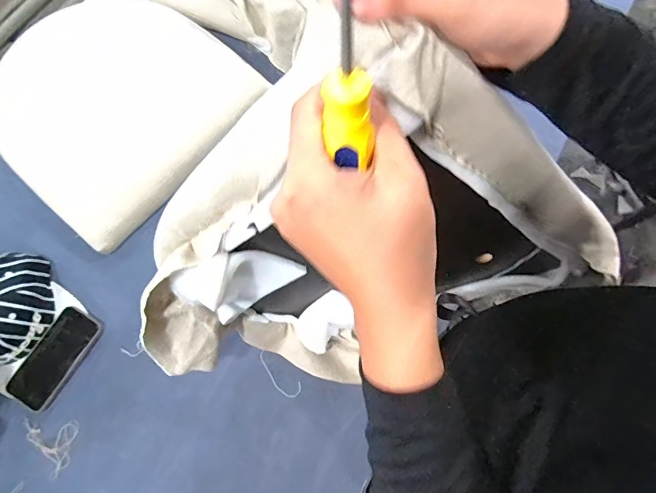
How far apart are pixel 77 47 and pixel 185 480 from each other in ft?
2.83

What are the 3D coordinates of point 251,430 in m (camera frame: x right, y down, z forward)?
(-0.123, 0.297, 0.678)

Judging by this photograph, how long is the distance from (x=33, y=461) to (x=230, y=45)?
832mm

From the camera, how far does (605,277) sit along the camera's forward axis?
505mm

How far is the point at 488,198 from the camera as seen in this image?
0.39 meters

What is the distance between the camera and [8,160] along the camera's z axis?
770mm

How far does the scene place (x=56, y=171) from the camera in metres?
0.74

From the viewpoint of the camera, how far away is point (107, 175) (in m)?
0.73

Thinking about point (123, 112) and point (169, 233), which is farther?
point (123, 112)

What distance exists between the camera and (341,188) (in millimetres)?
219

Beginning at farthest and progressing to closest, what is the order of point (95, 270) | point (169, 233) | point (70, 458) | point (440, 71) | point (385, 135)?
point (95, 270) → point (70, 458) → point (169, 233) → point (440, 71) → point (385, 135)

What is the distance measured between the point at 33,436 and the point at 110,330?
0.19 m

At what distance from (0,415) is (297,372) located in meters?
0.48

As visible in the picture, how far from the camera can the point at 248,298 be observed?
55.0 centimetres

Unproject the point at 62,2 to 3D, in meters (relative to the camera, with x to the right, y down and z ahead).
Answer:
(-0.829, -0.762, 1.264)

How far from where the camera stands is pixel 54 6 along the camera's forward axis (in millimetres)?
1237

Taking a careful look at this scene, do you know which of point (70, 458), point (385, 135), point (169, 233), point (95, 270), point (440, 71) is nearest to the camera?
point (385, 135)

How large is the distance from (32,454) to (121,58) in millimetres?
740

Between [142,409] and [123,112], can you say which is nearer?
[142,409]

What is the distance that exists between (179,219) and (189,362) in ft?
0.84

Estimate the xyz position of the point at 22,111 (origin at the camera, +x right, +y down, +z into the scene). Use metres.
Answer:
(-0.611, -0.271, 0.814)

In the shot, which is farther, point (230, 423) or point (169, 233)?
point (230, 423)

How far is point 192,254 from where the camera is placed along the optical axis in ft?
1.36
